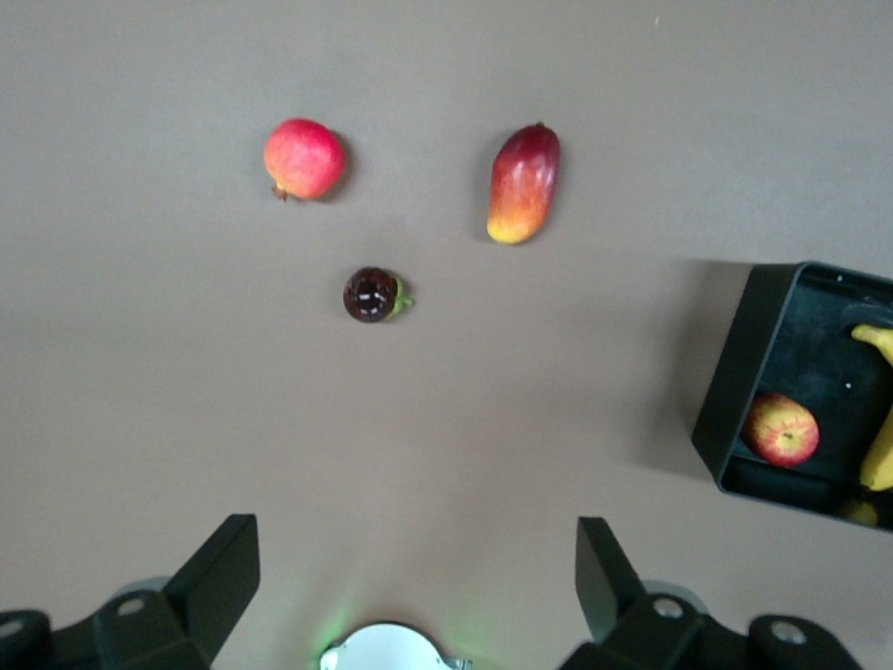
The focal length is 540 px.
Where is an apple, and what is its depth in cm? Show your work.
Position in the image: (779, 432)
Edges: (767, 459), (795, 402)
Apparent size = √((795 − 767)² + (459 − 402)²) = 64 px
Physical size ≈ 6.8 cm
Depth = focal length × physical size / apparent size = 540 × 6.8 / 64 = 57.4 cm
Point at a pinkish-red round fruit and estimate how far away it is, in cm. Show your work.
Position in the image: (304, 161)
Edges: (264, 160), (345, 157)
Apparent size = √((345 − 264)² + (160 − 157)²) = 81 px
Physical size ≈ 8.1 cm
Depth = focal length × physical size / apparent size = 540 × 8.1 / 81 = 54.0 cm
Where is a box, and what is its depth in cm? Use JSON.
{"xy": [791, 348], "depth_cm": 61.1}
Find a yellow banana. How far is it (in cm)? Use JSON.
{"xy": [872, 480], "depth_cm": 60.1}
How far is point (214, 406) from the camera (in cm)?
67.6
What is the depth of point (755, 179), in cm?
57.3
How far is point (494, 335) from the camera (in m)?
0.631
